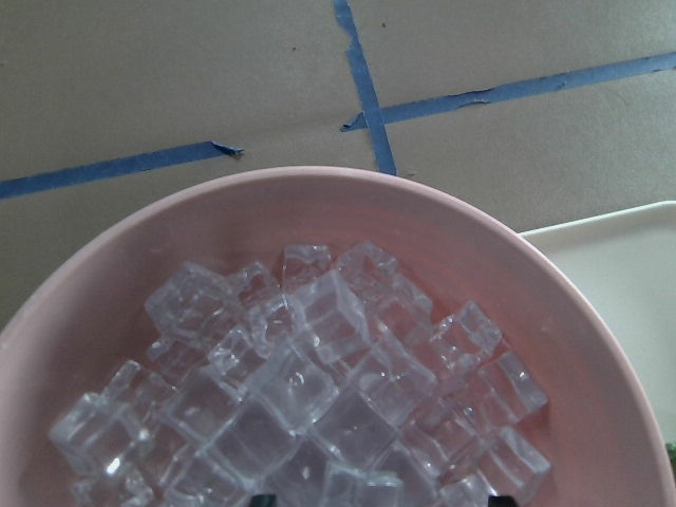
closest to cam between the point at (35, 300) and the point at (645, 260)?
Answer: The point at (35, 300)
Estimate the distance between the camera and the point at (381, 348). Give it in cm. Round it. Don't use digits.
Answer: Eighteen centimetres
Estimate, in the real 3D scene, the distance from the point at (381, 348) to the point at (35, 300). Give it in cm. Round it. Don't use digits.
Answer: Eleven centimetres
